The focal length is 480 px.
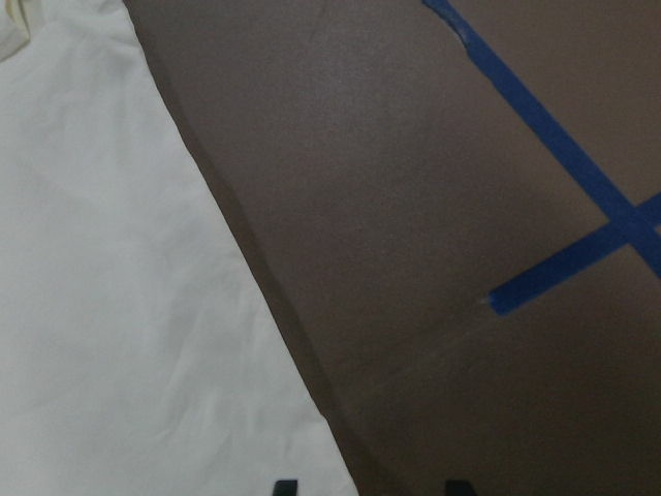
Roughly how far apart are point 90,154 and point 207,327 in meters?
0.12

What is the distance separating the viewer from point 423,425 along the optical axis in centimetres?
17.1

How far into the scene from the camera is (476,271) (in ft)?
0.60

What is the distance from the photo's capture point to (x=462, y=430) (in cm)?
16.7

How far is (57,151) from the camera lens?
0.855 ft

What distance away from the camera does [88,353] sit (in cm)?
21.5

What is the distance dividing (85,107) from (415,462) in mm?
246

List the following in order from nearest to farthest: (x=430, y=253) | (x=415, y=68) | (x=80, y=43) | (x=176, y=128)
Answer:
(x=430, y=253)
(x=415, y=68)
(x=176, y=128)
(x=80, y=43)

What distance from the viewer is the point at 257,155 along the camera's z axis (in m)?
0.23

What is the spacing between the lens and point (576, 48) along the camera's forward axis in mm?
203

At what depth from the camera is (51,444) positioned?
206 millimetres

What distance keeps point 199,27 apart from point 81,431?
213 millimetres

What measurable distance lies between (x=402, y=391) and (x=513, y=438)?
0.132ft

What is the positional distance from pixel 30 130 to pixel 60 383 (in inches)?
5.84

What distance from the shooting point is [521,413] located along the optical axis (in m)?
0.16

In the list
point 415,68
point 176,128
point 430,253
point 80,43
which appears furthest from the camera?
point 80,43

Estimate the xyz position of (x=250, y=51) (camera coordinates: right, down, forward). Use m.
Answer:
(-0.043, -0.102, 0.250)

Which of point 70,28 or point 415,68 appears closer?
point 415,68

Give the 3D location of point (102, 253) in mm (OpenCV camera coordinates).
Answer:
(-110, 3, 230)

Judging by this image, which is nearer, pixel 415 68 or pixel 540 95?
pixel 540 95

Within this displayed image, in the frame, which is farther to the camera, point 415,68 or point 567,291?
point 415,68

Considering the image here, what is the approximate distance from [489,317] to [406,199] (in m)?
0.06

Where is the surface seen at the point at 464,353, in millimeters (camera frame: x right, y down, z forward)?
(48, 39, 175)
